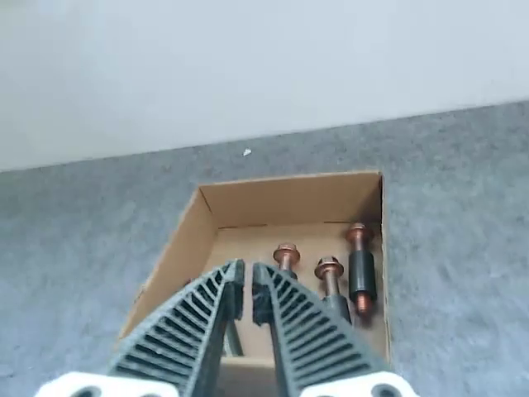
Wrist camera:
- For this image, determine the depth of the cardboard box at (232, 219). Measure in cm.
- That's 34.0 cm.
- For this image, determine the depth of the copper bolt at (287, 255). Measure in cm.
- It's roughly 28.9 cm from the lens.
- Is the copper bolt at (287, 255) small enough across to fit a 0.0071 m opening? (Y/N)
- N
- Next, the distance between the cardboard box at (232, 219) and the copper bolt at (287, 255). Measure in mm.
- They're about 75 mm apart.
